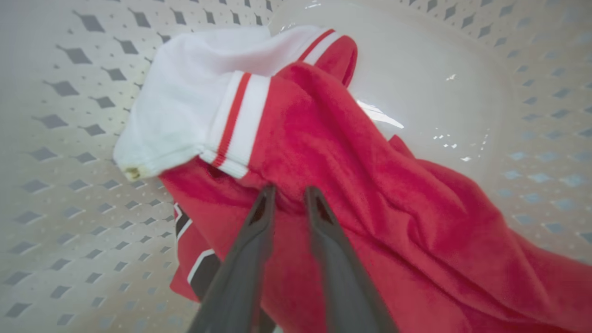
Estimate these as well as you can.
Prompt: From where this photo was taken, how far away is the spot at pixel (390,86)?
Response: Somewhere near 0.16m.

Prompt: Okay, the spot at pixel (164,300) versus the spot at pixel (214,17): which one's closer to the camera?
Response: Should be the spot at pixel (214,17).

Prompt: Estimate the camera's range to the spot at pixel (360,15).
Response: Somewhere near 0.15m.

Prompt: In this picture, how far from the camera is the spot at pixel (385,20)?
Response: The camera is 0.14m from the spot at pixel (385,20).

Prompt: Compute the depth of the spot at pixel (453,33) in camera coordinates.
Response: Maybe 0.13m.

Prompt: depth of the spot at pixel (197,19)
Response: Roughly 0.11m.

